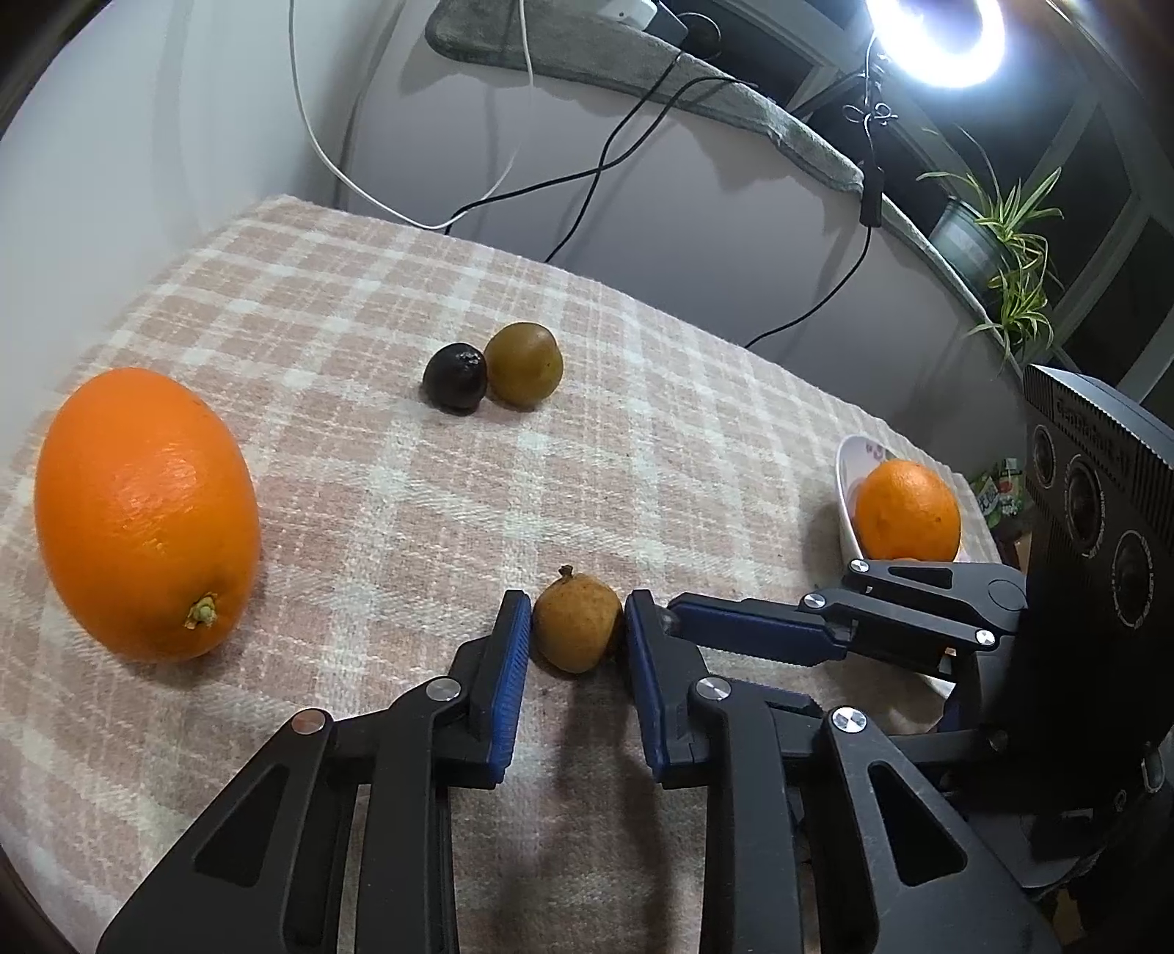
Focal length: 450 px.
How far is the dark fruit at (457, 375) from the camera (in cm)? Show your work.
Actual span: about 2.7 cm
Edge pixels: (441, 410), (472, 346)
Span in pixels = sqrt((472 - 441)^2 + (410 - 346)^2) = 71 px
Distance from the camera = focal length * actual span / span in pixels = 450 * 2.7 / 71 = 17.1 cm
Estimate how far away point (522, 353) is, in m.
0.174
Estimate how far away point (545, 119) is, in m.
0.306
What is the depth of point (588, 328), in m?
0.242
